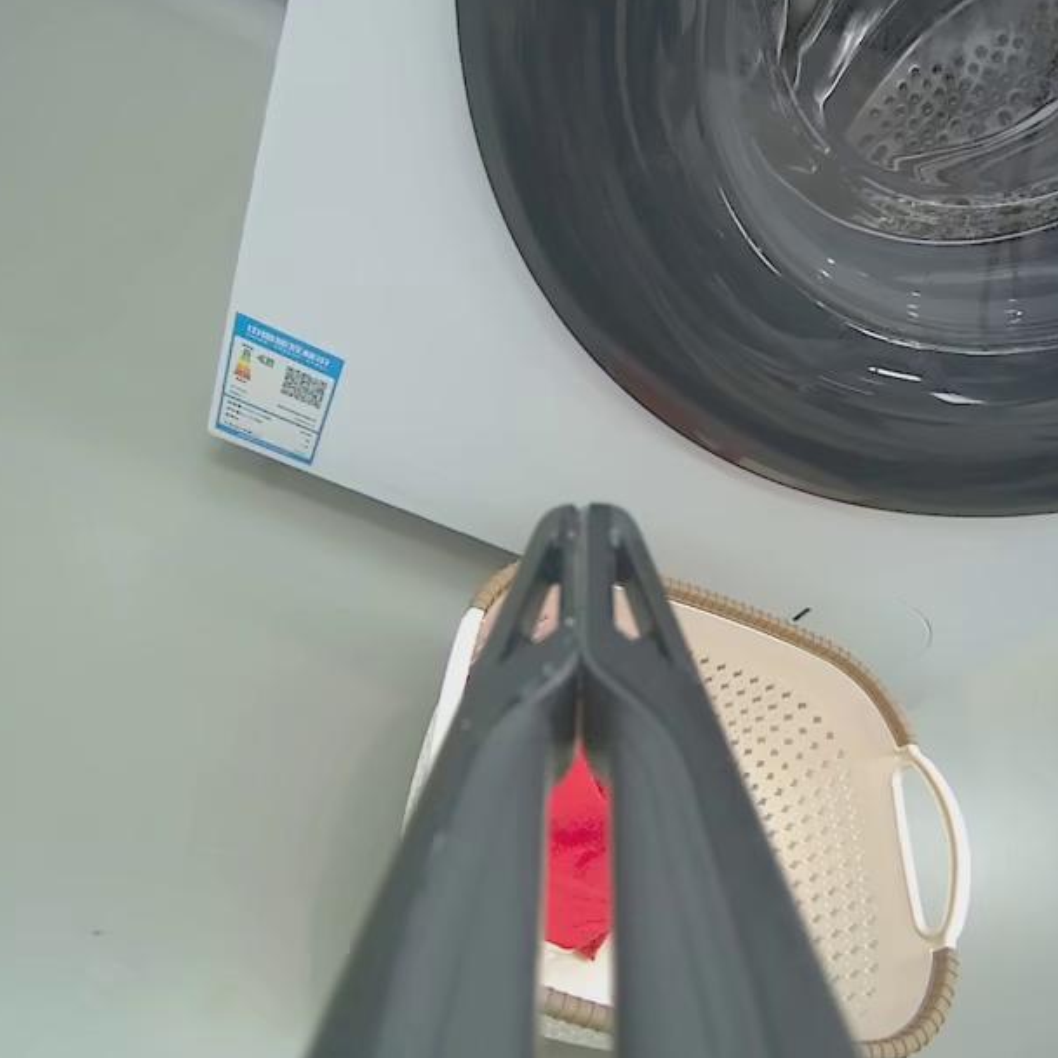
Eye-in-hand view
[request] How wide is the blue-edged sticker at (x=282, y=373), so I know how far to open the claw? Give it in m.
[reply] The true width of the blue-edged sticker at (x=282, y=373) is 0.07m.
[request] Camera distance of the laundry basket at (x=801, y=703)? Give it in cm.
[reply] From the lens, the laundry basket at (x=801, y=703) is about 55cm away.
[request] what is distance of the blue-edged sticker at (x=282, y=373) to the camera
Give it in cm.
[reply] The estimated depth of the blue-edged sticker at (x=282, y=373) from the camera is 53cm.
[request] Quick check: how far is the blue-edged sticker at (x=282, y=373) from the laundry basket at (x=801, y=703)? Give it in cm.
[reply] The distance separating the blue-edged sticker at (x=282, y=373) and the laundry basket at (x=801, y=703) is roughly 39cm.
